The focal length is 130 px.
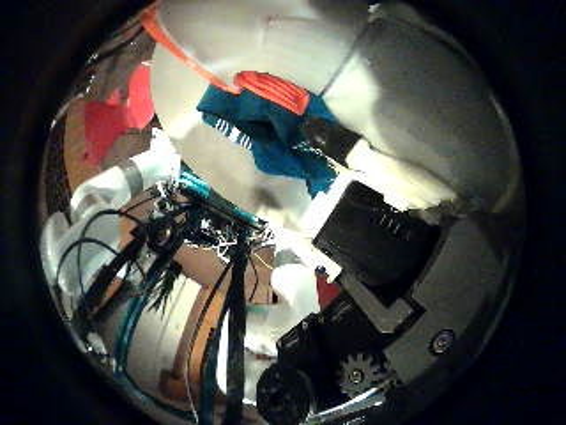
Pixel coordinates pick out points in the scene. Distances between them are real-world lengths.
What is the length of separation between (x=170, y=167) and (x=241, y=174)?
256mm

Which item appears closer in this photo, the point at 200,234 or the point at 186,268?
the point at 200,234

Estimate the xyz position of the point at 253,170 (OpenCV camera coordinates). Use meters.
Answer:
(-0.056, -0.077, 0.257)

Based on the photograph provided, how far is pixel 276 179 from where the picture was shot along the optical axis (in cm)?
26.3

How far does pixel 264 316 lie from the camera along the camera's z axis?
0.651 ft

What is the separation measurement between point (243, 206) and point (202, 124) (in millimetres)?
194

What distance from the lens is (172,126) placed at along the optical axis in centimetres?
20.7

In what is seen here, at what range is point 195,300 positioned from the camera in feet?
7.427

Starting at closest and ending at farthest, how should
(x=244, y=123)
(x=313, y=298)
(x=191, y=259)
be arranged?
(x=244, y=123) < (x=313, y=298) < (x=191, y=259)

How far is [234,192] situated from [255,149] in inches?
4.70

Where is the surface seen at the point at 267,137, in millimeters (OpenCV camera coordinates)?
(-16, -82, 141)

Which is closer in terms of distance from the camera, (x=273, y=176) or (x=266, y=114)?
(x=266, y=114)

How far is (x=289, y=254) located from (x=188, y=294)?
3.440 m

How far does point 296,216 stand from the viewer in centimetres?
30.8

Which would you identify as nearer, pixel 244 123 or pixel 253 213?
pixel 244 123

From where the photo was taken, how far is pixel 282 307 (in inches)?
8.38

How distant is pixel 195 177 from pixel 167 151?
0.120 m

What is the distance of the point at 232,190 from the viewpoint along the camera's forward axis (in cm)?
28.5

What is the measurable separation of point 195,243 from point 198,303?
2.749 metres

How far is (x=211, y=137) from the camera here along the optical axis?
0.223 m

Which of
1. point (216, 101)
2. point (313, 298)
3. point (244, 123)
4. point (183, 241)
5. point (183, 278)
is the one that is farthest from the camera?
point (183, 278)

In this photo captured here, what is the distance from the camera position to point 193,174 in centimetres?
35.2

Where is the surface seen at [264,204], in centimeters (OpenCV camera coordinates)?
(-4.0, -1.2, 29.8)
